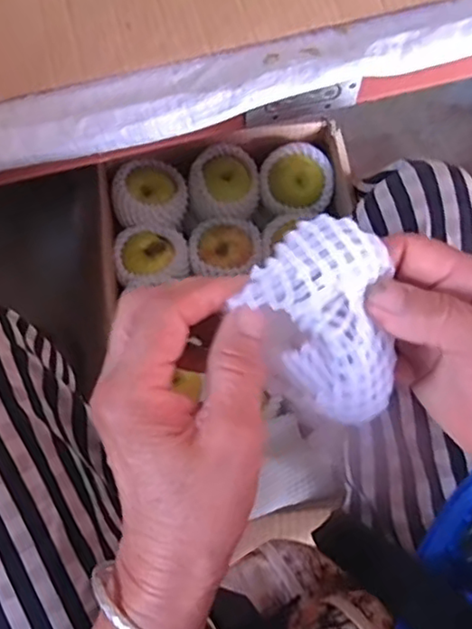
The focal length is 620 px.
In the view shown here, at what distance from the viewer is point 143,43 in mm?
510

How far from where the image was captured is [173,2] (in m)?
0.526

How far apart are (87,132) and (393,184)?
23.8 centimetres

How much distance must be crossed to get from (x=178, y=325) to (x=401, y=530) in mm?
245

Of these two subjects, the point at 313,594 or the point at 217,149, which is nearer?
the point at 313,594

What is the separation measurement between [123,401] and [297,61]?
0.362 metres

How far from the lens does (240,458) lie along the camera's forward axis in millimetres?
245

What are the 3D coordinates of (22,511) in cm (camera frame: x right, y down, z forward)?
(-12.5, 11.5, 35.3)

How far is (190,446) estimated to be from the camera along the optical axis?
0.813 feet

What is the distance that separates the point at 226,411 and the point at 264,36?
384 millimetres

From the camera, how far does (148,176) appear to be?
0.686m

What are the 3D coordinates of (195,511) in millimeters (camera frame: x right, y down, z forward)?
(-16, 79, 245)

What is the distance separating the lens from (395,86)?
529mm

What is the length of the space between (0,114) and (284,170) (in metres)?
0.311

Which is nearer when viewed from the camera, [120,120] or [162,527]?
[162,527]

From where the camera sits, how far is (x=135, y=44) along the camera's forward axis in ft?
1.672

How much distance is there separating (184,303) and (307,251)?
0.191 feet

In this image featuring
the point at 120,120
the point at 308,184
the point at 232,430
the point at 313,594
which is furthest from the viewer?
the point at 308,184

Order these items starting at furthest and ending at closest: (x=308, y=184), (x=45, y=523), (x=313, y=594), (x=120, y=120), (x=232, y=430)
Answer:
(x=308, y=184)
(x=120, y=120)
(x=313, y=594)
(x=45, y=523)
(x=232, y=430)

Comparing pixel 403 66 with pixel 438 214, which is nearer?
pixel 438 214

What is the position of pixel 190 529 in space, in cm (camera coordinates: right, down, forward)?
(-1.9, 8.6, 24.7)

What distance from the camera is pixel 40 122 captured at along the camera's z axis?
19.05 inches

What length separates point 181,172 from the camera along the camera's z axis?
2.276 ft
